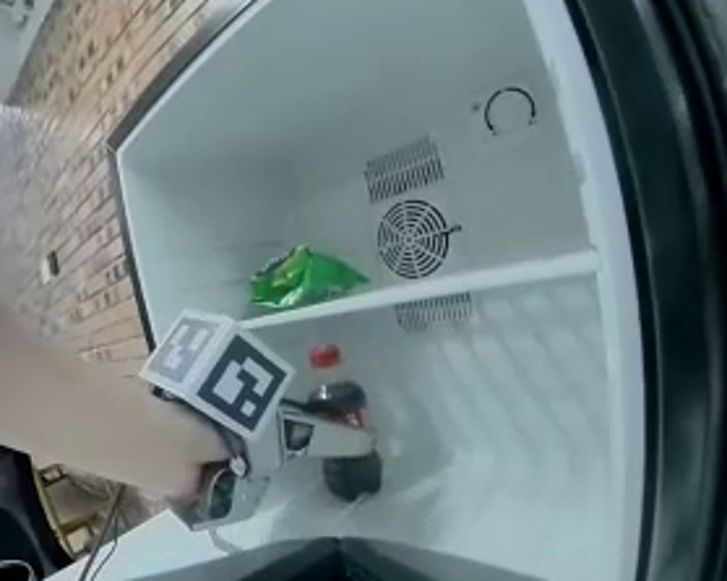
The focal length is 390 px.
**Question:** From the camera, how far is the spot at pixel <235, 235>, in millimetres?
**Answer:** About 434 millimetres.

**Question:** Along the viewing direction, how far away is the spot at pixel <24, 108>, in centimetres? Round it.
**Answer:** About 137 centimetres.

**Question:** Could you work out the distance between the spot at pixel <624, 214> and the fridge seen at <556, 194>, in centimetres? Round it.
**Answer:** About 21 centimetres.

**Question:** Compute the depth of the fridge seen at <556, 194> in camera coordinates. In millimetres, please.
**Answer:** About 323 millimetres.

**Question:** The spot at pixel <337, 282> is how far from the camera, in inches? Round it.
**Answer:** About 16 inches.

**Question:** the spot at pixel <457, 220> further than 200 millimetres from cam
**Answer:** Yes.

